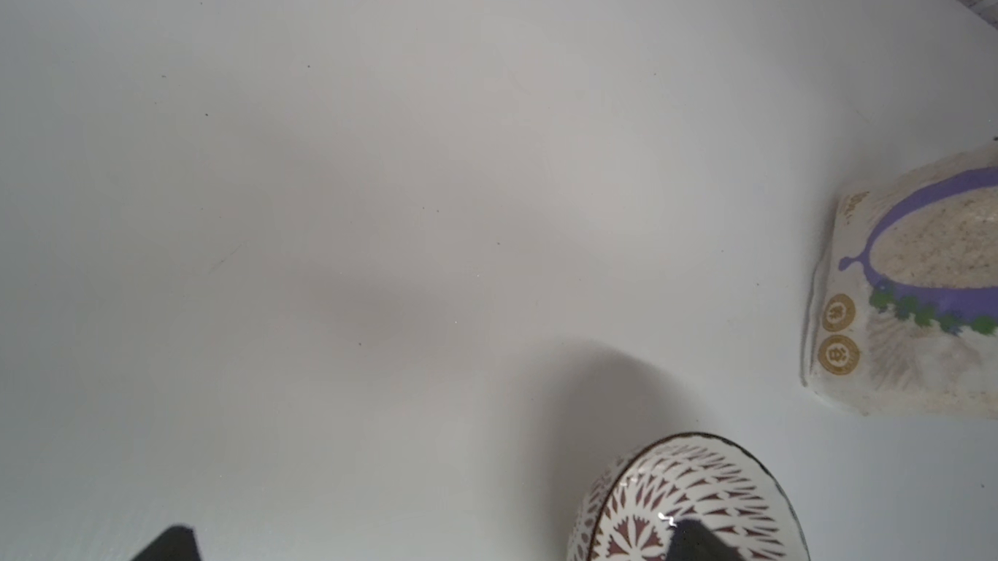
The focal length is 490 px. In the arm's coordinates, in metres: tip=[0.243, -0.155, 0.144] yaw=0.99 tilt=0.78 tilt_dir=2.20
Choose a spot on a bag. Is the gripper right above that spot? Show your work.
Bag: pixel (982, 297)
Where the gripper would land: (341, 453)
Gap right in the image ≈ 0.304 m
Gap up in the image ≈ 0.068 m
Image right, in the arm's axes = (cos(yaw), sin(yaw)) = (cos(0.99), sin(0.99)) = (0.549, 0.836)
Image up, in the arm's axes = (-sin(yaw), cos(yaw)) = (-0.836, 0.549)
Move = gap right × image right + gap up × image up = 0.304 × (0.549, 0.836) + 0.068 × (-0.836, 0.549) = (0.110, 0.291) m
New position = tip + move = (0.243, -0.155) + (0.110, 0.291) = (0.353, 0.136) m
Distance to move = √(0.110² + 0.291²) = 0.311 m
Lined up (within 0.02 m)? 0.311 ≥ 0.02, so no
